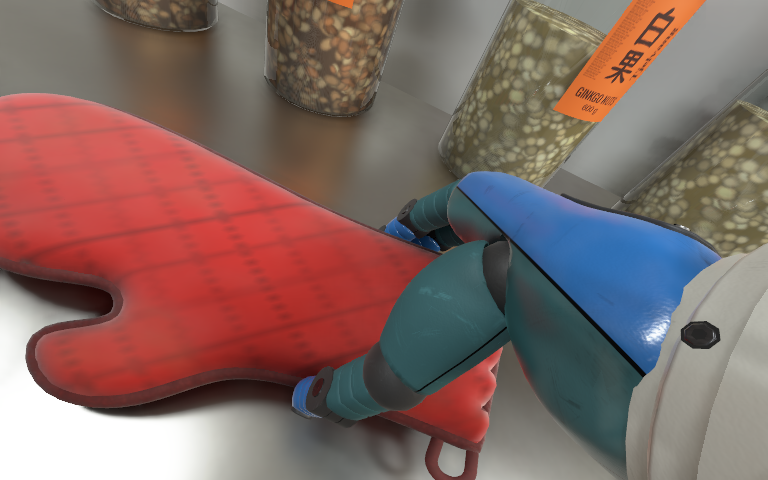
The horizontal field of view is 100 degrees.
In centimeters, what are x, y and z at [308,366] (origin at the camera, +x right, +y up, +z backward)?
(-3.3, -5.5, -14.1)

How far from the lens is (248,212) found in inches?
6.20

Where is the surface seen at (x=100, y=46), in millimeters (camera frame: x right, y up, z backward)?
(-271, 185, -312)

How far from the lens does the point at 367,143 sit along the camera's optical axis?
0.35 m

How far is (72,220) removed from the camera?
14.4 centimetres

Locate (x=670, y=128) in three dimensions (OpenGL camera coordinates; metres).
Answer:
(0.448, 0.175, -0.510)

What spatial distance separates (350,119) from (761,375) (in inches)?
14.74

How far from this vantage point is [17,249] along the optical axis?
5.53 inches

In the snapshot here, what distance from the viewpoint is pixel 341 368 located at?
117 mm

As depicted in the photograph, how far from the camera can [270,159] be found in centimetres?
28.3

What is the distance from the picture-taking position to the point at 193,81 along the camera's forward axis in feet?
1.06

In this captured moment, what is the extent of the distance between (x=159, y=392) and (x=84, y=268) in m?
0.07

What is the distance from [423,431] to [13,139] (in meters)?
0.23

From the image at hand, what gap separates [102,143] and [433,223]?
0.17m

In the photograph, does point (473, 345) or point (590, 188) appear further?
point (590, 188)

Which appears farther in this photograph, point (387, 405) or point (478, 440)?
point (478, 440)

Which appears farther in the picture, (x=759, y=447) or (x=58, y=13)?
(x=58, y=13)

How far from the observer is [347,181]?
29.6cm

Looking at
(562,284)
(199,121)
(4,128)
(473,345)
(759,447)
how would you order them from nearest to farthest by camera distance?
(759,447), (562,284), (473,345), (4,128), (199,121)

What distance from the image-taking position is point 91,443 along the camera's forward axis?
0.442ft

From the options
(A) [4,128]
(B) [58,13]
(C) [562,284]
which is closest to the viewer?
(C) [562,284]

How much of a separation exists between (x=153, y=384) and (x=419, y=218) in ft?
0.44

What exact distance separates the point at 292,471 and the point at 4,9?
0.47 meters
